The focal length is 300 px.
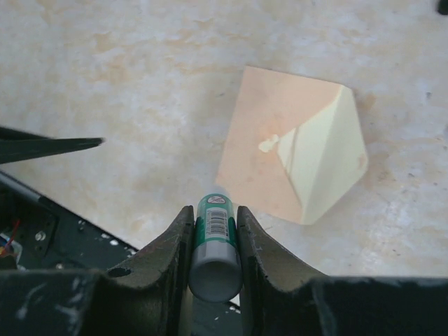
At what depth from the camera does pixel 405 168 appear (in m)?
0.312

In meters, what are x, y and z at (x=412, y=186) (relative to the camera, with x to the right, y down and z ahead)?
(0.195, 0.019, 0.310)

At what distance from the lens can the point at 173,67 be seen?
38.9 cm

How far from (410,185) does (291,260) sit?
11.31 inches

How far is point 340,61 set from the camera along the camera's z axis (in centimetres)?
32.9

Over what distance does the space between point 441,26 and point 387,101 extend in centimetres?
8.8

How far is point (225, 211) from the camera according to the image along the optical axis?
13.8 centimetres

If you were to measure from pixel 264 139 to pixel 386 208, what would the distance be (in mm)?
151

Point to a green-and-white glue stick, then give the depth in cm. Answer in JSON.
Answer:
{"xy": [214, 242], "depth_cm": 11.2}

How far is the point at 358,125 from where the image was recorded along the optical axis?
31.5cm

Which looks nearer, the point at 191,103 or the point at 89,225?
the point at 191,103

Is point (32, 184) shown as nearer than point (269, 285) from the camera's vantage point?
No

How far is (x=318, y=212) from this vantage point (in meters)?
0.339

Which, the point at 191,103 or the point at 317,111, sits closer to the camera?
the point at 317,111

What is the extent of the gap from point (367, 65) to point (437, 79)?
2.72 inches

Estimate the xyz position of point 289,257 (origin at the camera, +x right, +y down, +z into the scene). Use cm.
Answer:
(1.9, 2.6, 8.6)

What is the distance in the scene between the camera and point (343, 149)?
329 mm

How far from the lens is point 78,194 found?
439 millimetres
